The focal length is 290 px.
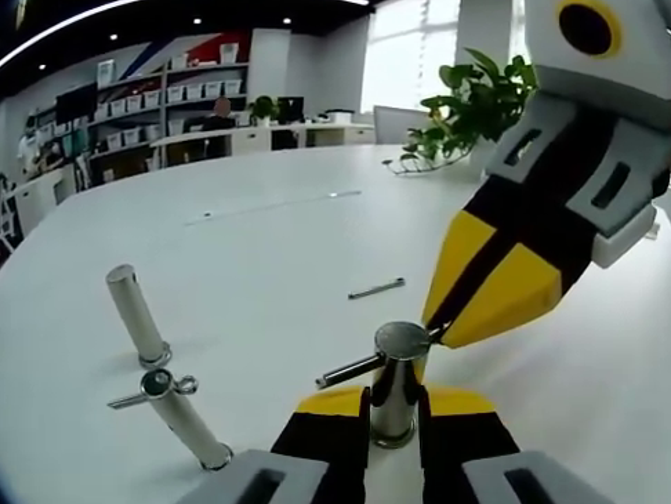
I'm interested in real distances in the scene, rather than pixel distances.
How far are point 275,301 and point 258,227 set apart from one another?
15.9cm

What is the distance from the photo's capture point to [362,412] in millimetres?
82

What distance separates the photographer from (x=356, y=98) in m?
4.244

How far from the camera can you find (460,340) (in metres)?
0.092

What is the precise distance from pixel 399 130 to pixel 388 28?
10.041ft

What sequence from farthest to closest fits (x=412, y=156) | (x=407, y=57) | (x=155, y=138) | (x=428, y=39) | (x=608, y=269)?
(x=155, y=138) > (x=407, y=57) > (x=428, y=39) > (x=412, y=156) > (x=608, y=269)

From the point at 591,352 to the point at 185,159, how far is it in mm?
5008

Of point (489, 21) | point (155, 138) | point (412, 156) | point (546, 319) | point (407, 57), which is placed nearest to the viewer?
point (546, 319)

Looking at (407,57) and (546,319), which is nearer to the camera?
(546,319)

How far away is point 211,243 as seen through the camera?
31.5 cm

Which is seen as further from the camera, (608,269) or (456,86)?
(456,86)

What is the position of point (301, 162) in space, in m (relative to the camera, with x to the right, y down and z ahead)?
(-0.096, -0.240, 0.762)

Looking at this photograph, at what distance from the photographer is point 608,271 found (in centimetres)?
25.2

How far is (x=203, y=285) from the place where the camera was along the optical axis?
0.789 ft

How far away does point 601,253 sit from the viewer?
0.068 meters

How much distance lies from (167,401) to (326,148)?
107.1cm

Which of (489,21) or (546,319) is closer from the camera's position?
(546,319)

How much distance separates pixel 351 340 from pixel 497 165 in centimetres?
13.6

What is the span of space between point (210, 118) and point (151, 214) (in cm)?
357.4

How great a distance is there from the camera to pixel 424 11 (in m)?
2.643

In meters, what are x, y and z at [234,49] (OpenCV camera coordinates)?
(-1.969, -3.515, 4.036)

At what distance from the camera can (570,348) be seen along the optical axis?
15.5 centimetres

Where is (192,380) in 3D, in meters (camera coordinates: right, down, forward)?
(-0.051, 0.043, 0.086)
